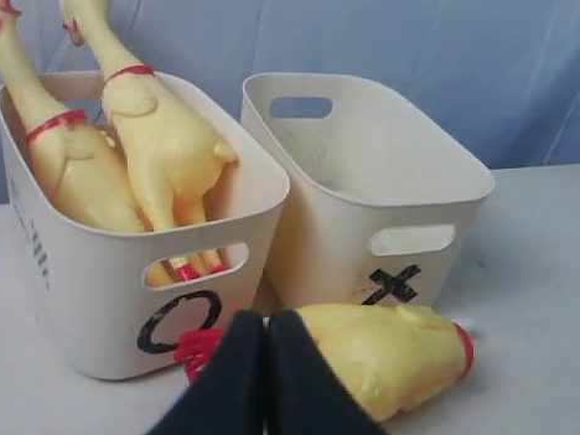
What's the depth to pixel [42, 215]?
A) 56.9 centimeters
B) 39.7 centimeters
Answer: B
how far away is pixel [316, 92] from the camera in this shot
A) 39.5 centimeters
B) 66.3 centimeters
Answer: B
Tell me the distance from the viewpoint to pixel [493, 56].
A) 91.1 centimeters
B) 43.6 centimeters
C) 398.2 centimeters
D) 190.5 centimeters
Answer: A
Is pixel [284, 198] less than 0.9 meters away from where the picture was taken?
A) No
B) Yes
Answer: B
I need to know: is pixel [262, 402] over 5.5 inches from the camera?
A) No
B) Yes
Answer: A
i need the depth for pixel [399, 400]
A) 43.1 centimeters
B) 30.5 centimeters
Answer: A
